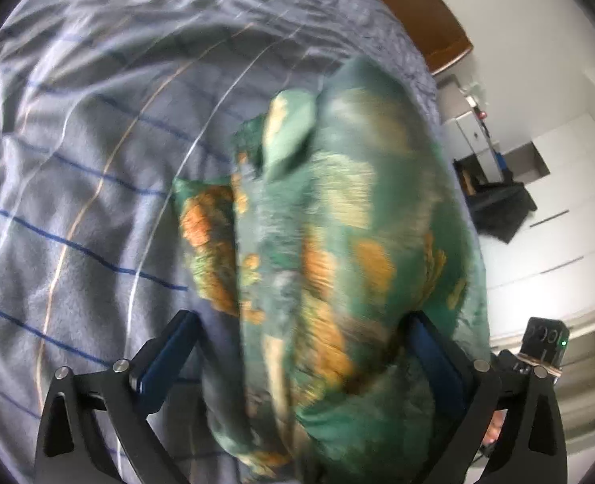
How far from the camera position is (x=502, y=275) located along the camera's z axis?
166.4 cm

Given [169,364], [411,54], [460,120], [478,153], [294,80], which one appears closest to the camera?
[169,364]

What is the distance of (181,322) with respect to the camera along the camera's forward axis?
102 millimetres

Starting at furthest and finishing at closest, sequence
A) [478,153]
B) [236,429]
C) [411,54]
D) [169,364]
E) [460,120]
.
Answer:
[478,153]
[460,120]
[411,54]
[236,429]
[169,364]

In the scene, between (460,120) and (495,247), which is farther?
(495,247)

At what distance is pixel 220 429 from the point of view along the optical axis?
4.05 inches

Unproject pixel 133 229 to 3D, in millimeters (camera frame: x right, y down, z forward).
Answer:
(-94, -8, 119)

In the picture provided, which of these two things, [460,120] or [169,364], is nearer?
[169,364]

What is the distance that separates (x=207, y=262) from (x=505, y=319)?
2.423m

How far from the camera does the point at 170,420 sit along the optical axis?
0.094m

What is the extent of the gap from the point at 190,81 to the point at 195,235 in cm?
13.7

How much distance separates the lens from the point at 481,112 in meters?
1.418

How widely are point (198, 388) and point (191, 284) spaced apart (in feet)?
0.194

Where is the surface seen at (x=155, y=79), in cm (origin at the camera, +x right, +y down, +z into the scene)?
(-11.1, -12.6, 13.8)

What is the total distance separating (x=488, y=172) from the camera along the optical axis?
161.1cm

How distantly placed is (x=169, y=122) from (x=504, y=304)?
2478 mm

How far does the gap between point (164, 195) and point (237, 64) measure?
176mm

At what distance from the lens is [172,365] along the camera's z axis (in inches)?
3.31

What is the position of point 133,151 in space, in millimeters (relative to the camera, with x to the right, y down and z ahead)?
(-106, -58, 126)

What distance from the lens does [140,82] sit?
5.07 inches

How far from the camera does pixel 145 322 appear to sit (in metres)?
0.108

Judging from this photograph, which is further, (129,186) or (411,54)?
(411,54)

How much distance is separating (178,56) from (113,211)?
153 mm
